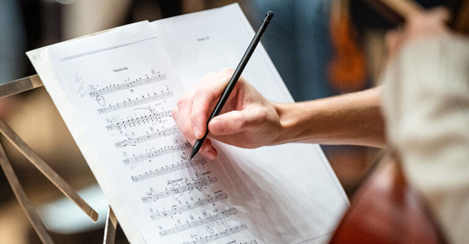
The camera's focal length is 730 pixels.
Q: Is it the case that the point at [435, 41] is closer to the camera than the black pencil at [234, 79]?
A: Yes.
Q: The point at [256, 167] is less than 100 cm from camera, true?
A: Yes.
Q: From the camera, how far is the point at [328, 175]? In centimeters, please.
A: Looks like 78.1 cm.
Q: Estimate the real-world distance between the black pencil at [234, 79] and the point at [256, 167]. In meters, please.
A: Best guess: 0.100 m.
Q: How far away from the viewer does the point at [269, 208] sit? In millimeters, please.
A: Close to 728 mm.
